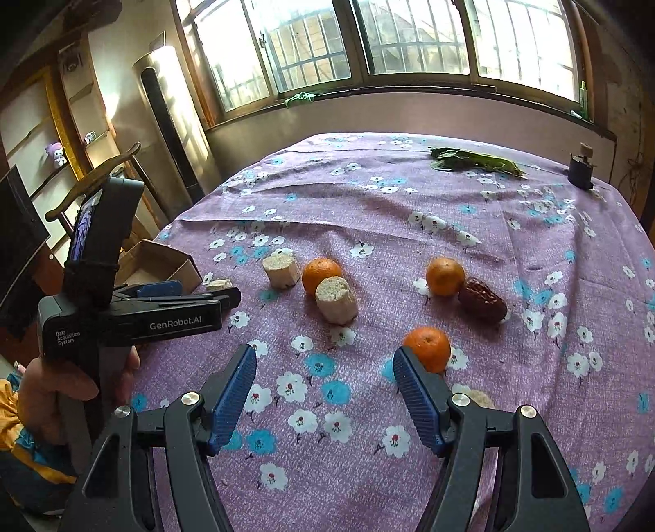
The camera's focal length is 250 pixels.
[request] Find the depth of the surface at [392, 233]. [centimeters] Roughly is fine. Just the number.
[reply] 27
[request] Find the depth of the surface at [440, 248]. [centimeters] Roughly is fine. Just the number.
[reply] 23
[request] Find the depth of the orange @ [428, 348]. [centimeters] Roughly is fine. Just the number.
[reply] 15
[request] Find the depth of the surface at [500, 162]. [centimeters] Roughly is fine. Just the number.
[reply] 33
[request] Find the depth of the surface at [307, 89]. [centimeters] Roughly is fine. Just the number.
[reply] 126
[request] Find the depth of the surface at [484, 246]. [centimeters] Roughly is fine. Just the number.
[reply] 22
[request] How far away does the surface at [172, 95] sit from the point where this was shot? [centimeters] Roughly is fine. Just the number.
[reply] 119
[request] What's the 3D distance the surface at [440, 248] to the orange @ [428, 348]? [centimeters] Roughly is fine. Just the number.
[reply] 13
